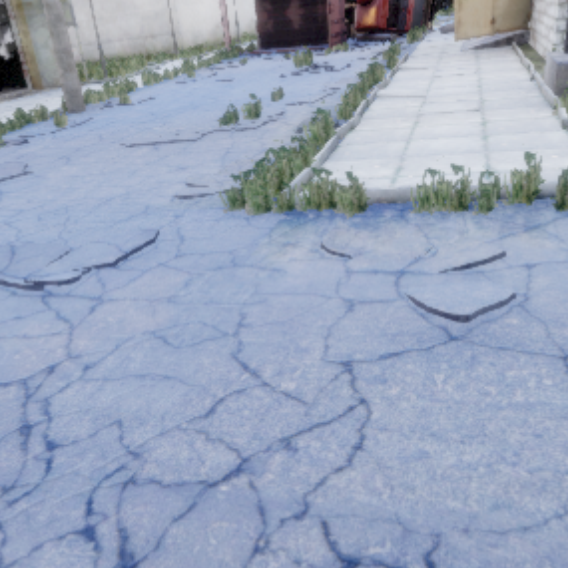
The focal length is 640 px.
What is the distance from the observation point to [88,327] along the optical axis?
14.8ft

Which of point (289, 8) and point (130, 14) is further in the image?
point (130, 14)

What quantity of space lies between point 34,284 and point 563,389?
4.24 m

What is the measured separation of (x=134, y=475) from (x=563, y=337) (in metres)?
2.52

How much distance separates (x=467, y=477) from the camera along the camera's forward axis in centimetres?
271

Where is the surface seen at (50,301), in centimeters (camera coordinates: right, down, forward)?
(-189, 16, 505)

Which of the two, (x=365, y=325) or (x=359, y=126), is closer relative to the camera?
(x=365, y=325)

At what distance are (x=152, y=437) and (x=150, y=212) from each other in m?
4.45

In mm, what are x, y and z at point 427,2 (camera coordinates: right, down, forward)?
(6360, -12512, 30299)

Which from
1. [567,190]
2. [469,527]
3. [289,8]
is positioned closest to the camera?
[469,527]

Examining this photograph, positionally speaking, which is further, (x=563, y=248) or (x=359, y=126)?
(x=359, y=126)

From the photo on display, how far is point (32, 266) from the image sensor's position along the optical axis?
590cm

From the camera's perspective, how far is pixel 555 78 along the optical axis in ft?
34.8

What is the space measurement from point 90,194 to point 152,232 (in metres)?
2.69

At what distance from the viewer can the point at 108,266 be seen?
5.66 m

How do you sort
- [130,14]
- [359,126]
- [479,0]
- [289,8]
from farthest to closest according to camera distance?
[130,14] > [289,8] > [479,0] > [359,126]

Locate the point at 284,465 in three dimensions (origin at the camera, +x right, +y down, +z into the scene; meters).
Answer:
(0.00, 0.85, 2.89)

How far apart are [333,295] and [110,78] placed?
25.0 metres

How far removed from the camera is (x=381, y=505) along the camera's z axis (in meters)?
2.60

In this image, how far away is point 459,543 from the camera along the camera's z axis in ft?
7.81

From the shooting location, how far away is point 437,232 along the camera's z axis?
18.5 feet

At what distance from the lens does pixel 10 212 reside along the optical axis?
314 inches

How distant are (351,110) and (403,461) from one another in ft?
30.4
